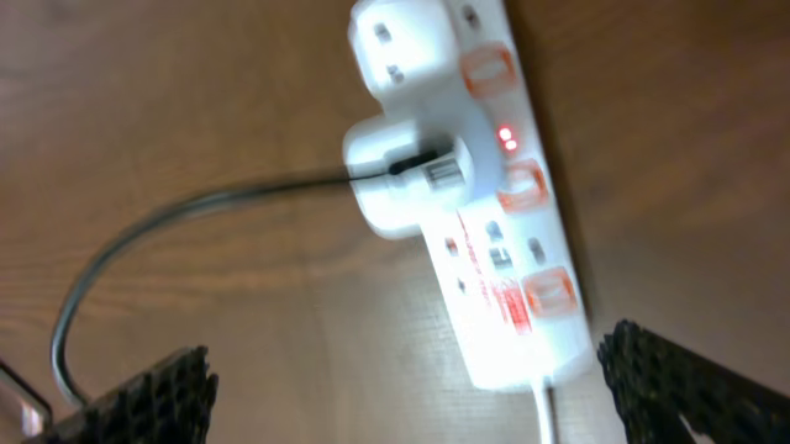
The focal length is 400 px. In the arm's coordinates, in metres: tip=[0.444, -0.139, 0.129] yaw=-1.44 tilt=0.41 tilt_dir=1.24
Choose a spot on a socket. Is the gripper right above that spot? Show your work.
Socket: at (494, 234)
Going straight down, the gripper lands at: (474, 240)
Gap right in the image ≈ 0.010 m
Gap up in the image ≈ 0.004 m
Image right, in the arm's axes = (cos(yaw), sin(yaw)) = (cos(-1.44), sin(-1.44)) = (0.130, -0.991)
Image up, in the arm's axes = (-sin(yaw), cos(yaw)) = (0.991, 0.130)
Move = gap right × image right + gap up × image up = 0.010 × (0.130, -0.991) + 0.004 × (0.991, 0.130) = (0.005, -0.009) m
New position = tip + move = (0.444, -0.139) + (0.005, -0.009) = (0.449, -0.148) m
Distance to move = √(0.005² + (-0.009)²) = 0.010 m
Lined up (within 0.02 m)? 0.010 < 0.02, so yes
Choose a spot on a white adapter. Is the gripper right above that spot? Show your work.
White adapter: at (401, 173)
Going straight down, the gripper lands at: (474, 240)
Gap right in the image ≈ -0.026 m
Gap up in the image ≈ 0.036 m
Image right, in the arm's axes = (cos(yaw), sin(yaw)) = (cos(-1.44), sin(-1.44)) = (0.130, -0.991)
Image up, in the arm's axes = (-sin(yaw), cos(yaw)) = (0.991, 0.130)
Move = gap right × image right + gap up × image up = -0.026 × (0.130, -0.991) + 0.036 × (0.991, 0.130) = (0.032, 0.030) m
New position = tip + move = (0.444, -0.139) + (0.032, 0.030) = (0.476, -0.109) m
Distance to move = √(0.032² + 0.030²) = 0.044 m
Lined up (within 0.02 m)? 0.044 ≥ 0.02, so no
